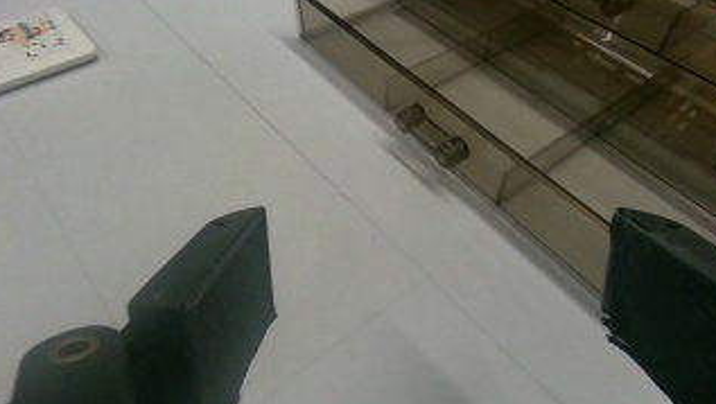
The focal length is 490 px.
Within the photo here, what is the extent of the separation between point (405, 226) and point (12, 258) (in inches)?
5.57

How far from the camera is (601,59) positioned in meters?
0.25

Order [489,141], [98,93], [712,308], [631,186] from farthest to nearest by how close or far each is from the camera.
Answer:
[98,93]
[631,186]
[489,141]
[712,308]

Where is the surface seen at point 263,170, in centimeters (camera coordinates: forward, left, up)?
(20.8, 3.9, 1.3)

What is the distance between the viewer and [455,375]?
151 mm

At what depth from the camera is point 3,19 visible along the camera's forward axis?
28.5 centimetres

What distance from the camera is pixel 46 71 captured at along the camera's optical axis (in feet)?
0.81

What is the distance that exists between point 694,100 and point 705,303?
0.671 feet

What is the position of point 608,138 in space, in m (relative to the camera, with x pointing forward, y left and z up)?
(0.215, -0.114, 0.029)

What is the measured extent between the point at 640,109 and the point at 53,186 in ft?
0.85

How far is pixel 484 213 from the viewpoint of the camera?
0.19m

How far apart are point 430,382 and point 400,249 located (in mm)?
50

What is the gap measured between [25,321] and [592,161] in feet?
0.73

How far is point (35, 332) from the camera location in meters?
0.16

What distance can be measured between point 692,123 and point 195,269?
0.776 feet

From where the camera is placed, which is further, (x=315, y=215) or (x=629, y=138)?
(x=629, y=138)

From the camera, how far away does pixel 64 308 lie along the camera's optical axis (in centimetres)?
17.0

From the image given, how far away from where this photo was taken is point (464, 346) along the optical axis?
157mm

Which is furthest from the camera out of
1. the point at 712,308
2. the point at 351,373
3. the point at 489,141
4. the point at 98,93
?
the point at 98,93

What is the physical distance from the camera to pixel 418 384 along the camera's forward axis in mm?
150

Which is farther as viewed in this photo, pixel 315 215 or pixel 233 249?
pixel 315 215

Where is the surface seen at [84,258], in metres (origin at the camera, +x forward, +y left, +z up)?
(0.182, 0.097, -0.020)

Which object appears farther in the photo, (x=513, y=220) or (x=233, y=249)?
(x=513, y=220)
